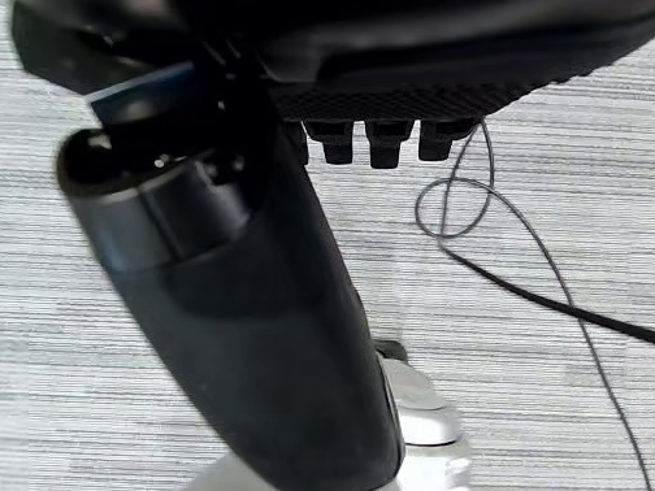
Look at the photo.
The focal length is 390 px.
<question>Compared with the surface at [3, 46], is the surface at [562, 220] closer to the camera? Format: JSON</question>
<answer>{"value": true}</answer>
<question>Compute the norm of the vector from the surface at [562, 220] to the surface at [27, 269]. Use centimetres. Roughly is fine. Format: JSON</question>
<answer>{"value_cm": 91}</answer>
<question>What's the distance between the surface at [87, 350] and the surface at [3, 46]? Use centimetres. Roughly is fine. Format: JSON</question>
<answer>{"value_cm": 55}</answer>
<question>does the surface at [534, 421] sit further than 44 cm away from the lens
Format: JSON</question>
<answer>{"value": true}</answer>
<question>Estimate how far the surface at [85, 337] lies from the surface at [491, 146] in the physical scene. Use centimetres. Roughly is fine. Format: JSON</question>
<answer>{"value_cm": 76}</answer>
